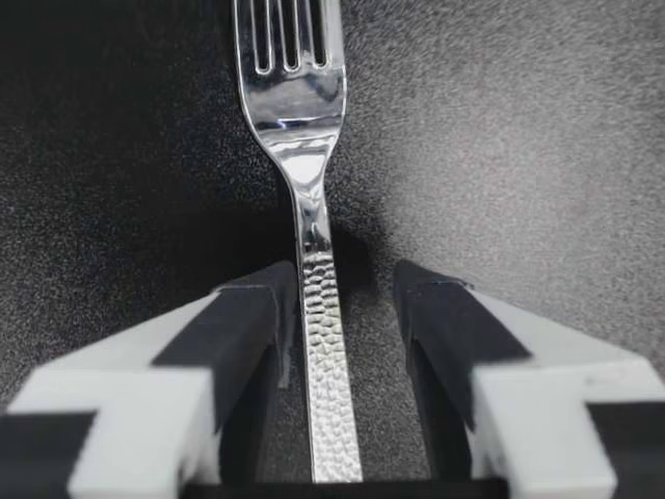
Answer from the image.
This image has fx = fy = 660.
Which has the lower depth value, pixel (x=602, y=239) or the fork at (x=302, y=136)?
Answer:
The fork at (x=302, y=136)
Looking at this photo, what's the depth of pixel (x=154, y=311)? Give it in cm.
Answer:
15.8cm
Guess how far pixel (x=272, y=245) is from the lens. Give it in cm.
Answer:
15.9cm
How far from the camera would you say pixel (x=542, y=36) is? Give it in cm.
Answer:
15.9cm
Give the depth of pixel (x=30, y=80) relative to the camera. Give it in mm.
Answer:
141mm
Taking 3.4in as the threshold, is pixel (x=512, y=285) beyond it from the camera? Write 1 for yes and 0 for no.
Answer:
1
